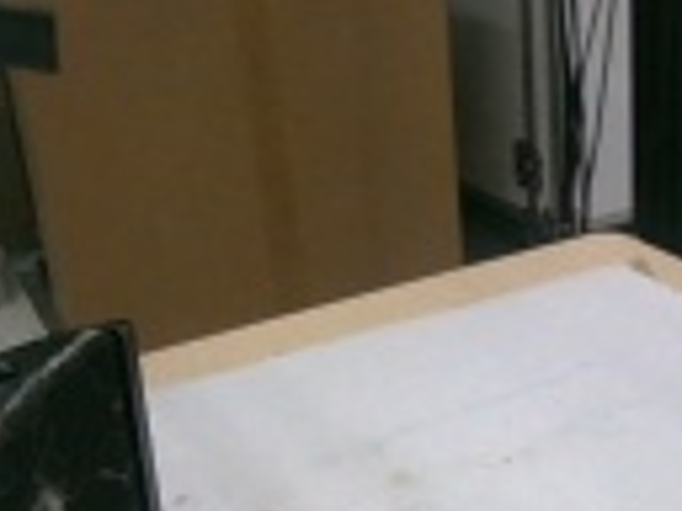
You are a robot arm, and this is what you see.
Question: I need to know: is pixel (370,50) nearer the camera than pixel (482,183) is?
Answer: yes

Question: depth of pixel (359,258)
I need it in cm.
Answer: 230

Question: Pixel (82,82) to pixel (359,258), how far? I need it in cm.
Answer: 59

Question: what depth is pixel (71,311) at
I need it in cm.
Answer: 217

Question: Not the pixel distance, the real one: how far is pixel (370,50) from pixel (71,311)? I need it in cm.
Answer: 71

